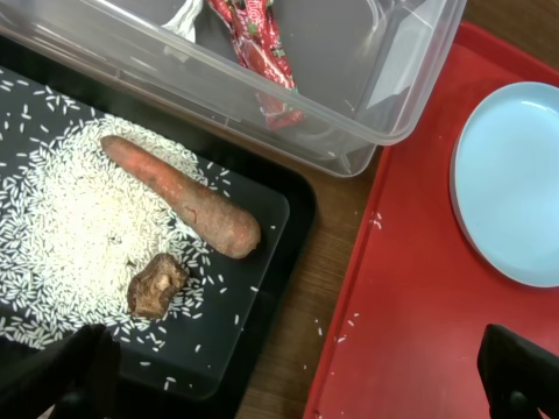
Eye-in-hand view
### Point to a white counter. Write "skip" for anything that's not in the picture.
skip

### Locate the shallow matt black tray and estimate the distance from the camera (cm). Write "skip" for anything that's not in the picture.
<246, 309>, 28.8cm

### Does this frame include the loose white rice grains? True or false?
True

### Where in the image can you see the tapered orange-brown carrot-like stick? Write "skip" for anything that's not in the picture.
<183, 199>

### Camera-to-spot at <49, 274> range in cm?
26.3cm

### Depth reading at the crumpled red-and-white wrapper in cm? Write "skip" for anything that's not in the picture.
29.0cm

